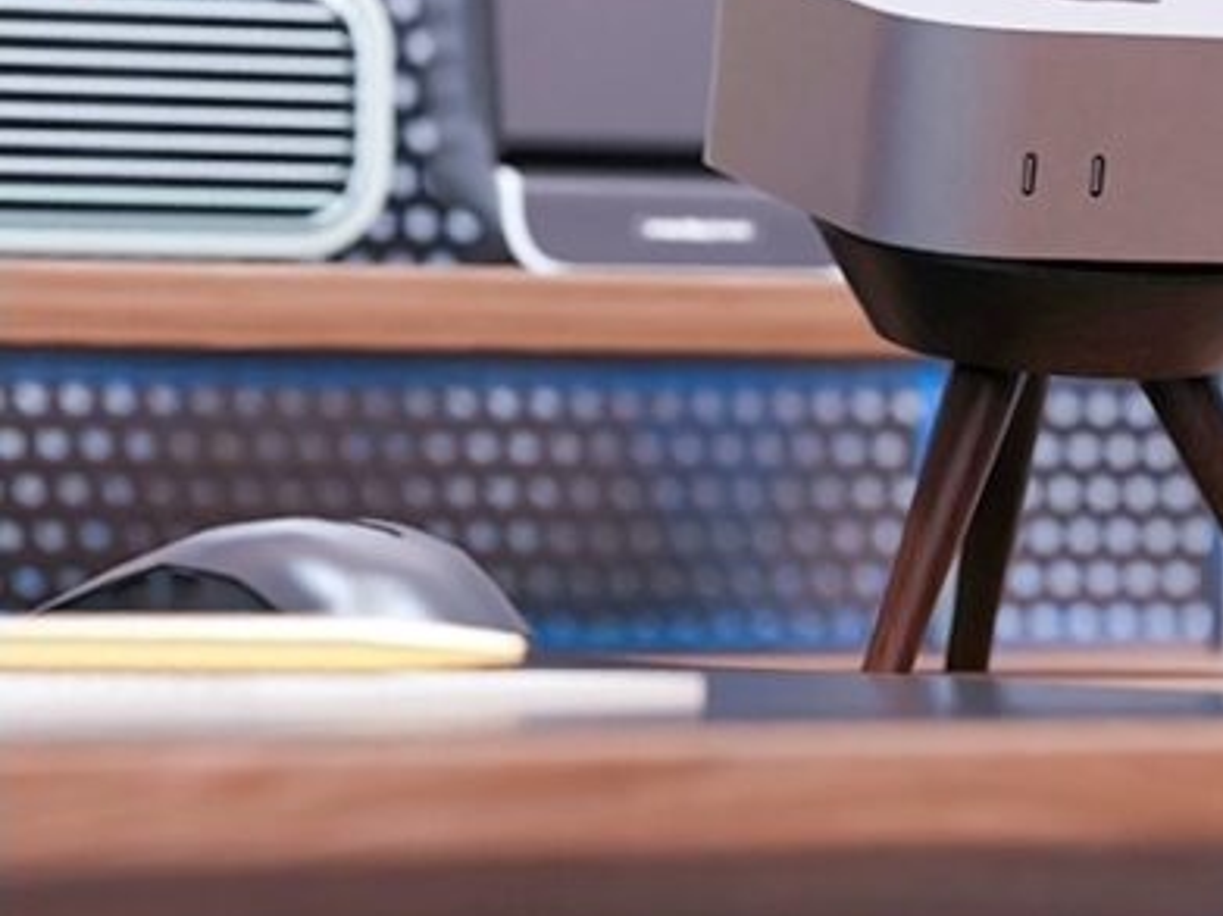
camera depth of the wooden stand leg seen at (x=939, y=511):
124.2 cm
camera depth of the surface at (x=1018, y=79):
117.1 cm
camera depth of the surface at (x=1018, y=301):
120.7 cm
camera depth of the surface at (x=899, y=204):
118.9 cm
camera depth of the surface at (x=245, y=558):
130.0 cm
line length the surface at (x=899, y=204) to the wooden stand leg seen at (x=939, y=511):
8.7 cm
